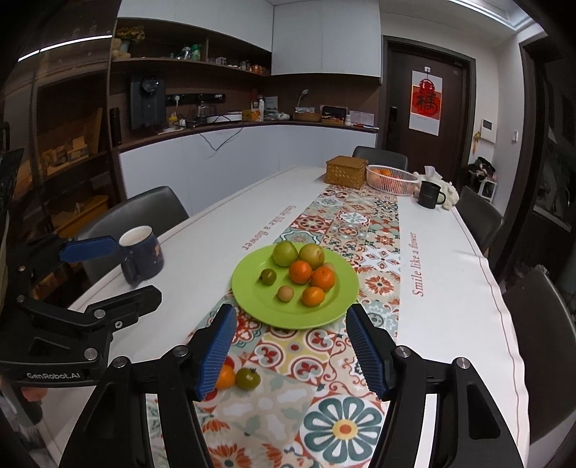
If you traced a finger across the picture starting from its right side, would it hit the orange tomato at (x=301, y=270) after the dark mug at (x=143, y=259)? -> No.
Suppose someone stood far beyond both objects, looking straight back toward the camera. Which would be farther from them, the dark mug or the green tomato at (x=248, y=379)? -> The green tomato.
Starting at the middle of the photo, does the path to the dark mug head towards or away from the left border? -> Towards.
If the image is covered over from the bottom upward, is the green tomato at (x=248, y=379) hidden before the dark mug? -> Yes.
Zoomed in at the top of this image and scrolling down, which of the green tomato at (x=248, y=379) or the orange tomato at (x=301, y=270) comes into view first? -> The orange tomato.
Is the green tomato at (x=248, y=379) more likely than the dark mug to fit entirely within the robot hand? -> Yes.
